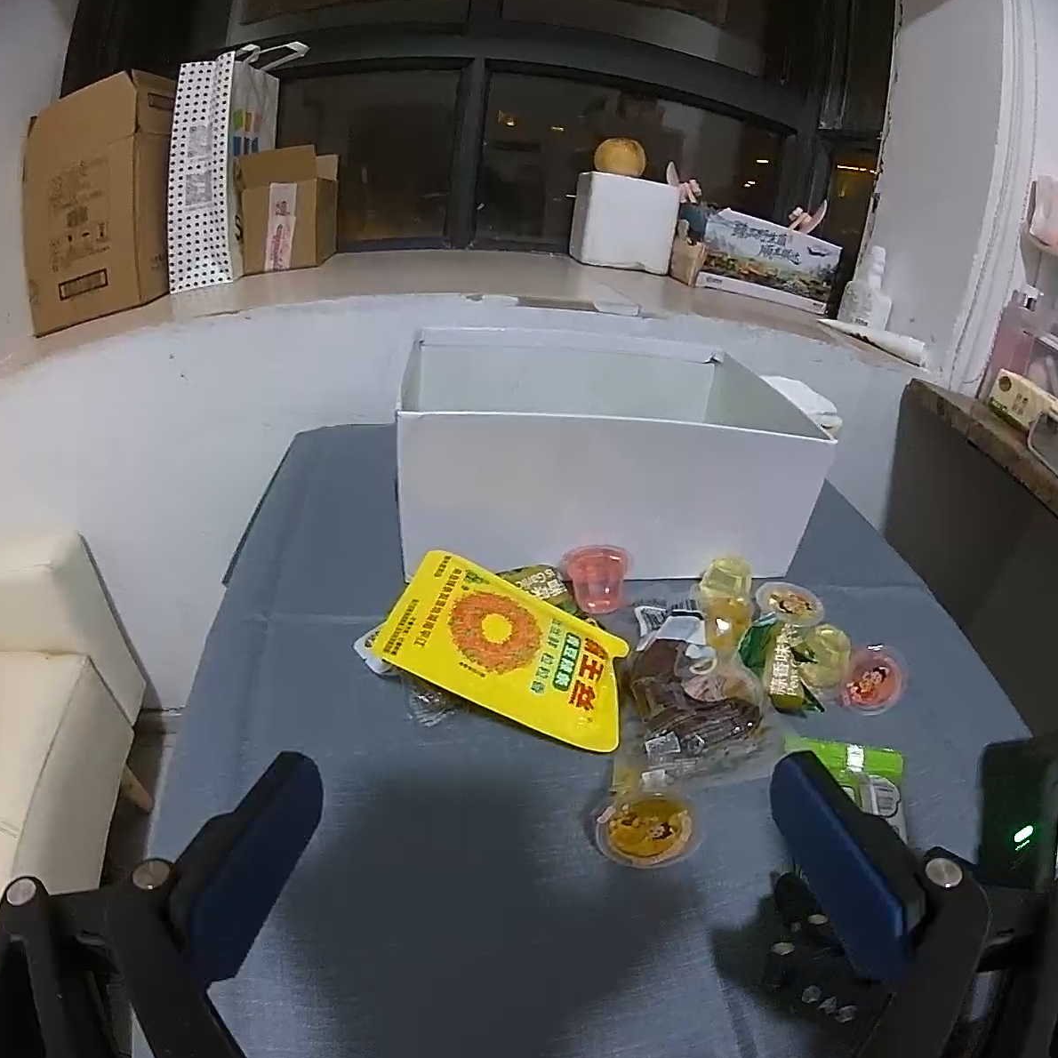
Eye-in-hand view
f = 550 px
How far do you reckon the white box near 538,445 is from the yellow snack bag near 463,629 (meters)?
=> Around 0.11 m.
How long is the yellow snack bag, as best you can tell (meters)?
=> Around 0.12 m.
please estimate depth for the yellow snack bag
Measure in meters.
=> Around 0.27 m.
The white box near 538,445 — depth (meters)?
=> Around 0.30 m.
